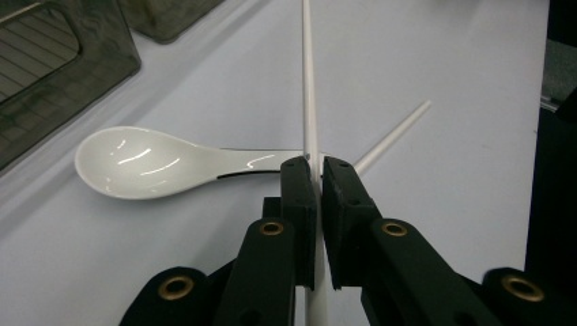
In terms of distance to the camera, which is greater: the point at (144, 185) or the point at (459, 125)? Answer in a sentence. -> Given the point at (144, 185) and the point at (459, 125), the farther one from the lens is the point at (459, 125).
need distance the point at (452, 46) to the white ceramic spoon at pixel (146, 163)
(in m) Answer in a sentence. -> As the crow flies, the point at (452, 46) to the white ceramic spoon at pixel (146, 163) is 0.26 m.
closer one? the point at (108, 75) / the white ceramic spoon at pixel (146, 163)
Answer in a sentence. -> For the point at (108, 75) versus the white ceramic spoon at pixel (146, 163), closer to the camera is the white ceramic spoon at pixel (146, 163).
distance from the point at (459, 125) to the point at (144, 185)? (in m) Answer in a sentence. -> A string stretched from the point at (459, 125) to the point at (144, 185) would measure 0.20 m.
Does the camera see the point at (40, 41) at a greater distance than the point at (128, 291)? -> Yes
depth from camera for the point at (467, 35)
(in m) Answer in a sentence. -> Measured from the camera, the point at (467, 35) is 0.26 m away.
